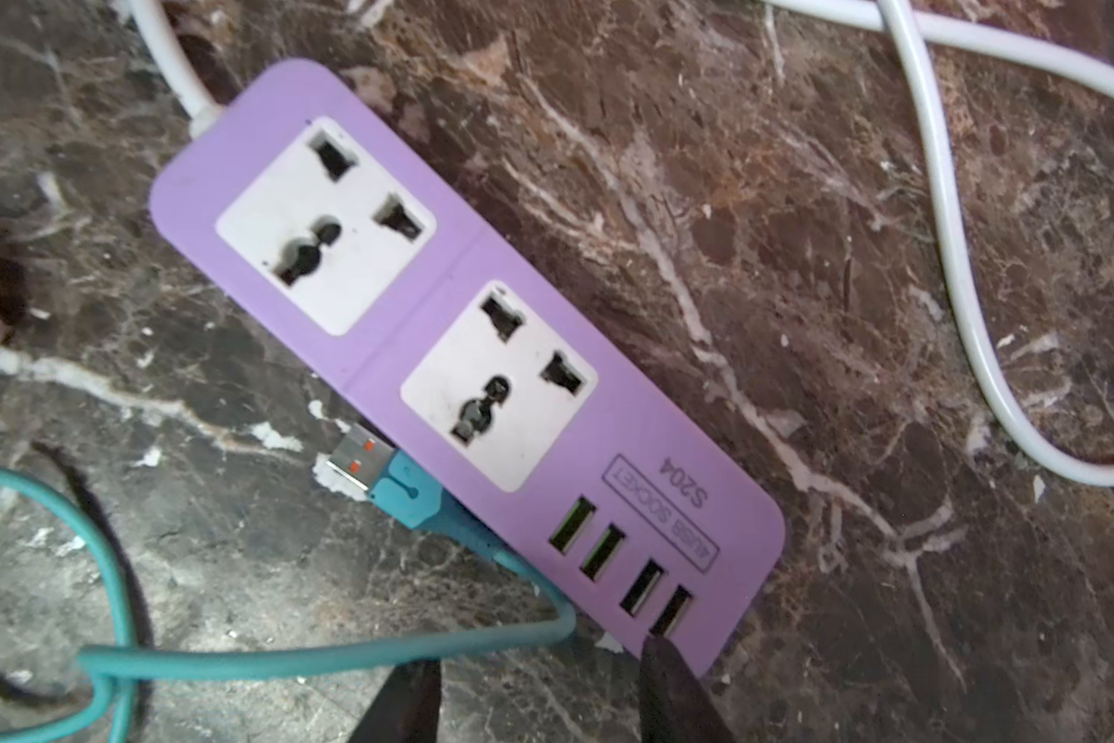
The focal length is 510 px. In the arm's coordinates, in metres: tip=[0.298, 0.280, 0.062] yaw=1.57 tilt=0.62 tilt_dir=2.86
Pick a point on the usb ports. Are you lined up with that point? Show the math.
Usb ports: pixel (604, 553)
Going straight down, the gripper lands at: (504, 588)
Offset right in the picture ≈ 0.019 m
Offset up in the picture ≈ 0.014 m
Picture right, in the arm's axes = (cos(yaw), sin(yaw)) = (cos(1.57), sin(1.57)) = (0.001, 1.000)
Picture up, in the arm's axes = (-sin(yaw), cos(yaw)) = (-1.000, 0.001)
Move = offset right · picture right + offset up · picture up = 0.019 · (0.001, 1.000) + 0.014 · (-1.000, 0.001) = (-0.014, 0.019) m
Goal = tip + move = (0.298, 0.280) + (-0.014, 0.019) = (0.284, 0.299) m
Distance to move = √((-0.014)² + 0.019²) = 0.024 m
Lined up (within 0.02 m)? 0.024 ≥ 0.02, so no
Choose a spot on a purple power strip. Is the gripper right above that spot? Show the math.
Purple power strip: pixel (459, 265)
Going straight down, the gripper lands at: (504, 588)
Offset right in the picture ≈ -0.017 m
Offset up in the picture ≈ 0.075 m
Picture right, in the arm's axes = (cos(yaw), sin(yaw)) = (cos(1.57), sin(1.57)) = (0.001, 1.000)
Picture up, in the arm's axes = (-sin(yaw), cos(yaw)) = (-1.000, 0.001)
Move = offset right · picture right + offset up · picture up = -0.017 · (0.001, 1.000) + 0.075 · (-1.000, 0.001) = (-0.075, -0.017) m
Goal = tip + move = (0.298, 0.280) + (-0.075, -0.017) = (0.223, 0.263) m
Distance to move = √((-0.075)² + (-0.017)²) = 0.077 m
Lined up (within 0.02 m)? 0.077 ≥ 0.02, so no
